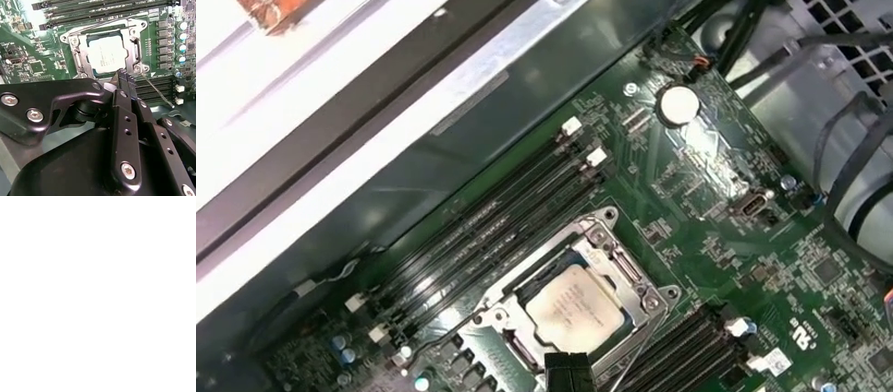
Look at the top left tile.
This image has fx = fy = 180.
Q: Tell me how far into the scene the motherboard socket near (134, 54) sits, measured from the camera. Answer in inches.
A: Roughly 8.5 inches.
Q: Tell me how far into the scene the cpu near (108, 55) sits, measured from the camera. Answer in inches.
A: Roughly 8.6 inches.
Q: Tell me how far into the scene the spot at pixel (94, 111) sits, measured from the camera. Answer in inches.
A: Roughly 4.3 inches.
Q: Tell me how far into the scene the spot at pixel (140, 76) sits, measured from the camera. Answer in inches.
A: Roughly 9.5 inches.
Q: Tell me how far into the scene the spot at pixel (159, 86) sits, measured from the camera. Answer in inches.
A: Roughly 9.7 inches.
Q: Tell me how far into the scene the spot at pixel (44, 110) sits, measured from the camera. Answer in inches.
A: Roughly 3.0 inches.
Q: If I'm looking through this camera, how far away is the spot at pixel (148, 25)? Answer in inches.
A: Roughly 8.1 inches.
